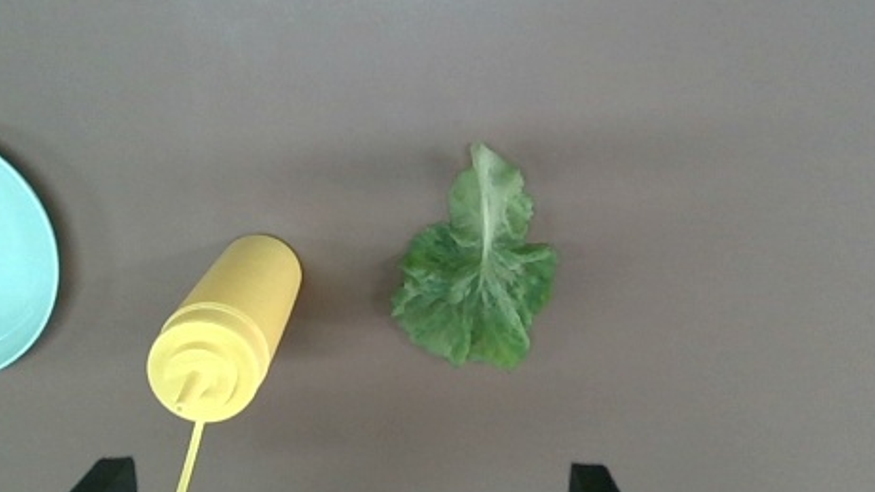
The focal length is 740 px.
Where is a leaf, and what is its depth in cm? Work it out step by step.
Pixel: (469, 299)
Endpoints: (439, 354), (525, 191)
Size in the image = sqrt((525 - 439)^2 + (354 - 191)^2) = 184 px
True size ≈ 14.1 cm
Distance from the camera = focal length * true size / size in the image = 740 * 14.1 / 184 = 56.7 cm
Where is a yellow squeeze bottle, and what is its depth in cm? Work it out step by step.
Pixel: (211, 352)
Endpoints: (148, 369), (234, 413)
Size in the image = sqrt((234 - 148)^2 + (413 - 369)^2) = 97 px
True size ≈ 5.2 cm
Distance from the camera = focal length * true size / size in the image = 740 * 5.2 / 97 = 39.7 cm
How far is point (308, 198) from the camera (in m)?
0.544
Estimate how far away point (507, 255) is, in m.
0.537
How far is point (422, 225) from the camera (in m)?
0.550
